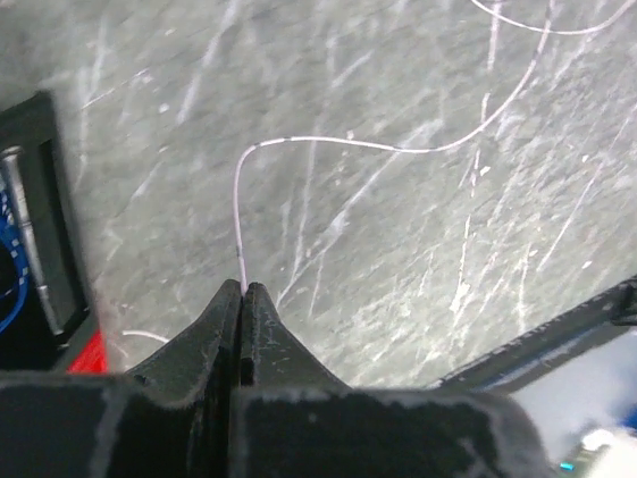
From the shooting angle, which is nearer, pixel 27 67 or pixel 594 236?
pixel 27 67

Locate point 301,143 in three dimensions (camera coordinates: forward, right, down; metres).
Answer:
(0.275, -0.010, -0.053)

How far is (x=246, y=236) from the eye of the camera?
0.962ft

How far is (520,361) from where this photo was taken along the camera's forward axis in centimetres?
59.9

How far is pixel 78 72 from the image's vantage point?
196mm

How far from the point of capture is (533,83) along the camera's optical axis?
340 mm

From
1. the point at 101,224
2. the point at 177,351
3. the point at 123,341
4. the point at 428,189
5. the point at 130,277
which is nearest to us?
the point at 177,351

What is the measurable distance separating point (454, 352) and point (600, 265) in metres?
0.19

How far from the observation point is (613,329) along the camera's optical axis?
0.68 metres

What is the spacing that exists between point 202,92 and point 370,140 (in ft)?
0.36

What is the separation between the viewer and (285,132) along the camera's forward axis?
265 millimetres

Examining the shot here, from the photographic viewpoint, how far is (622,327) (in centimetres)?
68.7

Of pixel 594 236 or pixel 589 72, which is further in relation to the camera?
pixel 594 236

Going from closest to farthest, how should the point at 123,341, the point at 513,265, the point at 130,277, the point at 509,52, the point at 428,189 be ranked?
the point at 130,277, the point at 123,341, the point at 509,52, the point at 428,189, the point at 513,265

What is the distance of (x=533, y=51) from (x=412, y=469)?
34.6 cm

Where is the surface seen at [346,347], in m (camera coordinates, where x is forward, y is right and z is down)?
(0.415, 0.022, 0.091)

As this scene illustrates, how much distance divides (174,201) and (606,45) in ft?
1.02

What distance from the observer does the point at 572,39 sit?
33.4 cm

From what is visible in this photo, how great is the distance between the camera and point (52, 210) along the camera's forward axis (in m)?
0.19

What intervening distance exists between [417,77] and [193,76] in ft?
0.44

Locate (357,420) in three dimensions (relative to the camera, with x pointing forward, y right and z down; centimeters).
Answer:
(3.3, 0.2, 1.2)

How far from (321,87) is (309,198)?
0.07 meters

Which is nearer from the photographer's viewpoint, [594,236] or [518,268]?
[518,268]
